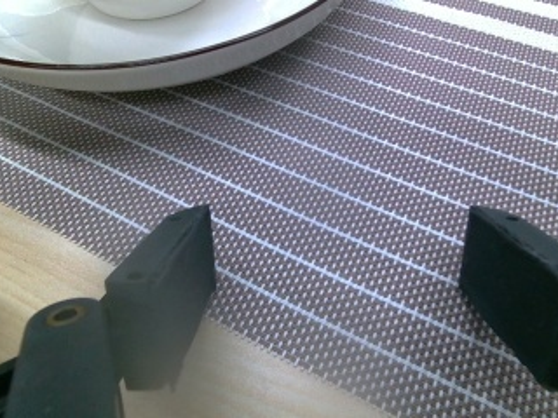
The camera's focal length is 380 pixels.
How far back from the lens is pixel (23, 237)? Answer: approx. 119 mm
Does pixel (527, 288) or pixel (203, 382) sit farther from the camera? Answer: pixel (203, 382)
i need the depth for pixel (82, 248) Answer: approx. 116 mm
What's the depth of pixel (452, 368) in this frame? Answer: approx. 92 mm
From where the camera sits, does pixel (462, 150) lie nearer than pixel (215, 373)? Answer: no
